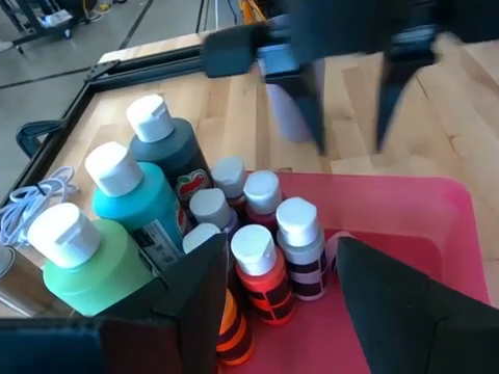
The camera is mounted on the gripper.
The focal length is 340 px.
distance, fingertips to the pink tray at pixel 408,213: 0.217 metres
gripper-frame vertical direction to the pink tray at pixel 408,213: down
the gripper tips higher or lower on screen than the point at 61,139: lower
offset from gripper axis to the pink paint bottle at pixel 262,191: 0.003 metres to the left; 0.028 metres down
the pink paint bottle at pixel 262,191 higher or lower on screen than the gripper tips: higher
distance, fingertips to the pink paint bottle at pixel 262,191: 0.133 metres
